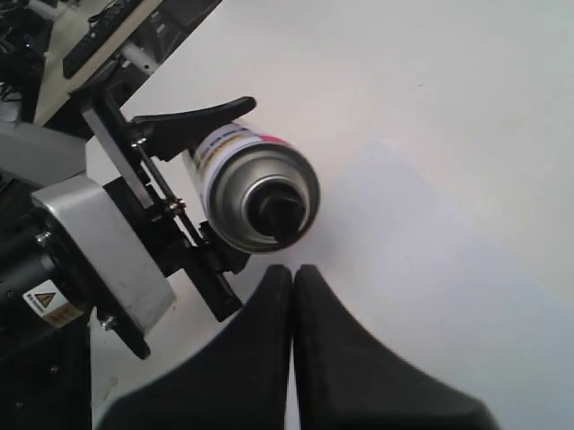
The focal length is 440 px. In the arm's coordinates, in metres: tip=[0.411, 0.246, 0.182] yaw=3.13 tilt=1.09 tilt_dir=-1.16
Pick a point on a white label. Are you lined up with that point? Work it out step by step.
White label: at (45, 297)
Going straight down, the gripper lands at: (496, 411)
Error right in the image ≈ -0.175 m
Error up in the image ≈ 0.048 m
Image right, in the arm's axes = (cos(yaw), sin(yaw)) = (cos(3.13), sin(3.13)) = (-1.000, 0.012)
Image up, in the arm's axes = (-sin(yaw), cos(yaw)) = (-0.012, -1.000)
Move = error right × image right + error up × image up = -0.175 × (-1.000, 0.012) + 0.048 × (-0.012, -1.000) = (0.174, -0.050) m
New position = tip + move = (0.411, 0.246) + (0.174, -0.050) = (0.585, 0.196) m
Distance to move = √(0.174² + (-0.050)²) = 0.181 m
Lined up (within 0.02 m)? 0.181 ≥ 0.02, so no
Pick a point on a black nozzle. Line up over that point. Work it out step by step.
Black nozzle: at (275, 206)
Going straight down, the gripper lands at: (496, 411)
Error right in the image ≈ -0.041 m
Error up in the image ≈ 0.074 m
Image right, in the arm's axes = (cos(yaw), sin(yaw)) = (cos(3.13), sin(3.13)) = (-1.000, 0.012)
Image up, in the arm's axes = (-sin(yaw), cos(yaw)) = (-0.012, -1.000)
Move = error right × image right + error up × image up = -0.041 × (-1.000, 0.012) + 0.074 × (-0.012, -1.000) = (0.040, -0.074) m
New position = tip + move = (0.411, 0.246) + (0.040, -0.074) = (0.451, 0.172) m
Distance to move = √(0.040² + (-0.074)²) = 0.084 m
Lined up already (within 0.02 m)? 0.084 ≥ 0.02, so no
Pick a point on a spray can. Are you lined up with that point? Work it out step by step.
Spray can: at (256, 183)
Going straight down, the gripper lands at: (496, 411)
Error right in the image ≈ -0.051 m
Error up in the image ≈ 0.088 m
Image right, in the arm's axes = (cos(yaw), sin(yaw)) = (cos(3.13), sin(3.13)) = (-1.000, 0.012)
Image up, in the arm's axes = (-sin(yaw), cos(yaw)) = (-0.012, -1.000)
Move = error right × image right + error up × image up = -0.051 × (-1.000, 0.012) + 0.088 × (-0.012, -1.000) = (0.050, -0.089) m
New position = tip + move = (0.411, 0.246) + (0.050, -0.089) = (0.461, 0.157) m
Distance to move = √(0.050² + (-0.089)²) = 0.102 m
Lined up (within 0.02 m)? 0.102 ≥ 0.02, so no
